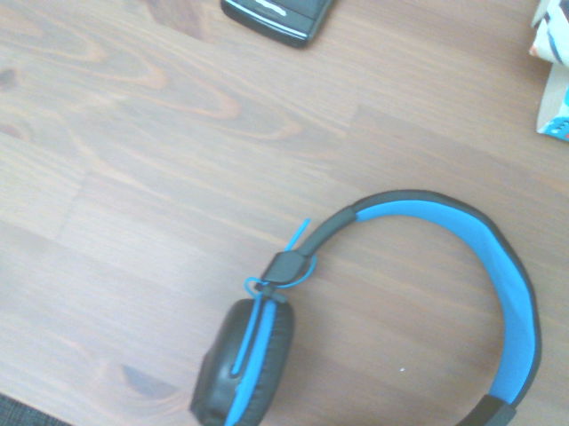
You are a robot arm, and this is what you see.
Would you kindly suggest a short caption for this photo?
Black and blue headphones on wood
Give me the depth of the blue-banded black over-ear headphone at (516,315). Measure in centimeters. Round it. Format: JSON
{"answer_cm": 28}
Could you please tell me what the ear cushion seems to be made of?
Soft, leather-like padding
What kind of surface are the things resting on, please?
A wood-grain surface
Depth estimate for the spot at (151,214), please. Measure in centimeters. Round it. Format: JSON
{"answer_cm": 31}
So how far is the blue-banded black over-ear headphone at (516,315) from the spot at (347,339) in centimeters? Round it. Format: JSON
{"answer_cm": 9}
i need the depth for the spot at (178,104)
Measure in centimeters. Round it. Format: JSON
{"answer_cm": 32}
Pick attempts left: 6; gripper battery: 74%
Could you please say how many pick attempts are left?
6 attempts
